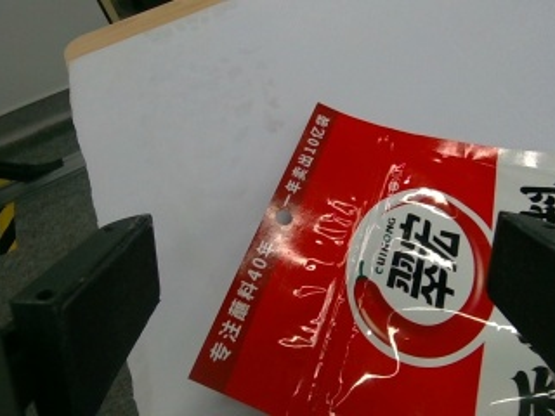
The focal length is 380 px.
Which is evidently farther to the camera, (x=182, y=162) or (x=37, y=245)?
(x=37, y=245)

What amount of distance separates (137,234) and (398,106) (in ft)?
0.649

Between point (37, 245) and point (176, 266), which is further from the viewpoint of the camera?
point (37, 245)

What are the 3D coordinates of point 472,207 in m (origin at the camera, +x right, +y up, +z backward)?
(0.094, 0.000, -0.180)

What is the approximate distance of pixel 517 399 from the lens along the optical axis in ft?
0.431

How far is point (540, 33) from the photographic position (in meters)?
0.254

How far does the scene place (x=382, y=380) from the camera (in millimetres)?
142

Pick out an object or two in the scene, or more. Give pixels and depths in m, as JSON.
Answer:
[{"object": "red seasoning sachet", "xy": [425, 279], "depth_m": 0.161}]

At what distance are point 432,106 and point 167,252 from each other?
0.179 m

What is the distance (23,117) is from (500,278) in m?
1.565

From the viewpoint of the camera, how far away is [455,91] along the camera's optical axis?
235 mm

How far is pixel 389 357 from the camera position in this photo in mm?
145

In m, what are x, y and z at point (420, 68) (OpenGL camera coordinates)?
(0.097, 0.095, -0.253)

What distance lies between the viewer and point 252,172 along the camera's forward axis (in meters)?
0.222

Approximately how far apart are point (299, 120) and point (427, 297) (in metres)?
0.136

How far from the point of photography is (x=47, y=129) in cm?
132.5

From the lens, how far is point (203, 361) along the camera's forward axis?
0.448ft

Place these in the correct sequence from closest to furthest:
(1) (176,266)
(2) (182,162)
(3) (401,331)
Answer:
(3) (401,331) < (1) (176,266) < (2) (182,162)
